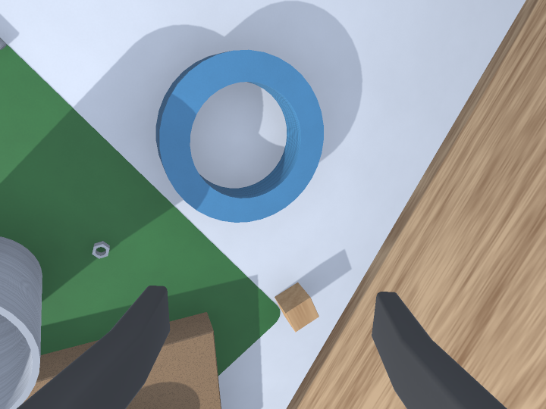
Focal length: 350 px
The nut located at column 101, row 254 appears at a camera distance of 9.3 inches.
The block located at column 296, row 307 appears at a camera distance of 11.4 inches.
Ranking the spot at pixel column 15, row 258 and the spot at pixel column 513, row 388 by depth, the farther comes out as the spot at pixel column 513, row 388.
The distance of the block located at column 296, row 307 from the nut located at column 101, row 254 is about 6.1 inches.
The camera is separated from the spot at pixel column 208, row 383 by 11.0 inches.
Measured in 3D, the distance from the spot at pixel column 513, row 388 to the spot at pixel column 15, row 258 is 17.8 inches.
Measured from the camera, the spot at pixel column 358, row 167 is 11.7 inches away.
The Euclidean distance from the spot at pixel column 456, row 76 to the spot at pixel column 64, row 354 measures 15.0 inches.
